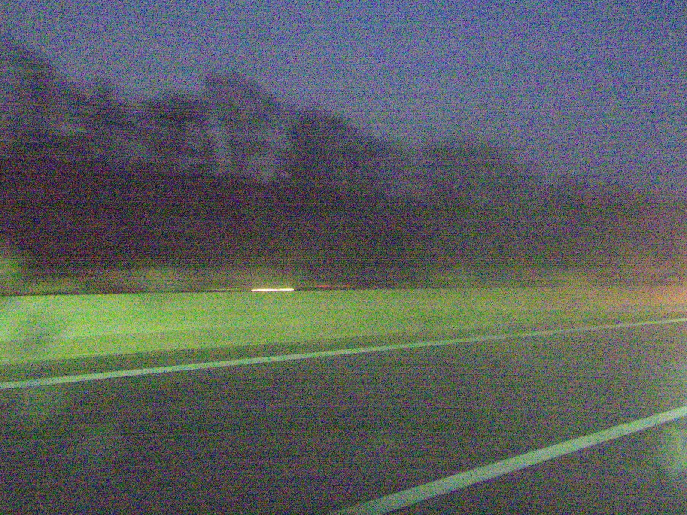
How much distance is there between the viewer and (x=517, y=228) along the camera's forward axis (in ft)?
162

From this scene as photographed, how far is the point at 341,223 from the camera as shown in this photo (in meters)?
38.1

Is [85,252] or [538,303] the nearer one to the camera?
[538,303]

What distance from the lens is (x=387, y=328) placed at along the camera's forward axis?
28.9 feet

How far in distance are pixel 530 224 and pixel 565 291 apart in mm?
59269

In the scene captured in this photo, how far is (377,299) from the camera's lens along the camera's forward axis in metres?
8.97

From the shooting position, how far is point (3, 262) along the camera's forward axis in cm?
2728

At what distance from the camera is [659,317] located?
1185 cm

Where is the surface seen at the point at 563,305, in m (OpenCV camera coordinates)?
(6.28, 1.32, 11.84)

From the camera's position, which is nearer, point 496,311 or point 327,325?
point 327,325

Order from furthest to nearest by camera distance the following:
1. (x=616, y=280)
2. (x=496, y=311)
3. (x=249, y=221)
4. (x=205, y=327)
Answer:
(x=249, y=221), (x=616, y=280), (x=496, y=311), (x=205, y=327)

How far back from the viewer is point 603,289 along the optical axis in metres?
12.9

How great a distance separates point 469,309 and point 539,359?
143 inches

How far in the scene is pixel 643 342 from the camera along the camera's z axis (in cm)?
798

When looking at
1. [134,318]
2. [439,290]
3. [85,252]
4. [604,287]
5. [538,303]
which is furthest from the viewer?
[85,252]

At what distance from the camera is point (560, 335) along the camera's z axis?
857 centimetres

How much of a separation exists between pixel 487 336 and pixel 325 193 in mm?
38873

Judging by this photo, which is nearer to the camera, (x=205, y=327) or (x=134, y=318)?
(x=134, y=318)

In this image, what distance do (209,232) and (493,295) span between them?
28707 mm

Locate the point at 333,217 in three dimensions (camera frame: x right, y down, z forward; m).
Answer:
(-0.85, -3.43, 37.91)

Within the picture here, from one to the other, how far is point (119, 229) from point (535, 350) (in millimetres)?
31737

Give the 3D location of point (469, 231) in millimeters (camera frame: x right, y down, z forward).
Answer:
(14502, -2856, 48160)

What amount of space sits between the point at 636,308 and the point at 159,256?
29.2 m
